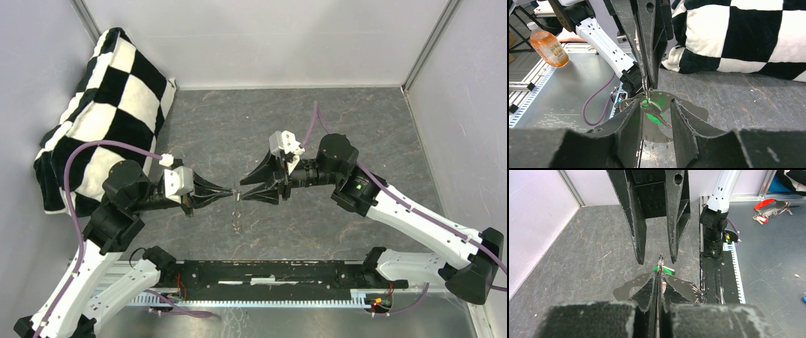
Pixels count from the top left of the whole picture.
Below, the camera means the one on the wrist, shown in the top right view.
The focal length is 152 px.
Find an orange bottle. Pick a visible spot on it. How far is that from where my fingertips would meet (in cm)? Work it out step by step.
Where the fingertips would meet: at (655, 101), depth: about 15.0 cm
Orange bottle: at (546, 45), depth: about 61.7 cm
Forward = object depth - fingertip depth = 61.7 - 15.0 = 46.7 cm
Right of the fingertips: about -45.4 cm
Down from the fingertips: about -17.7 cm
Distance = sqrt(forward^2 + right^2 + down^2) = sqrt(46.7^2 + (-45.4)^2 + (-17.7)^2) = 67.5 cm
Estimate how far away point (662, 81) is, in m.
0.618
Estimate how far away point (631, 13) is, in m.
0.150
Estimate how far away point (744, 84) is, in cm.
58.1
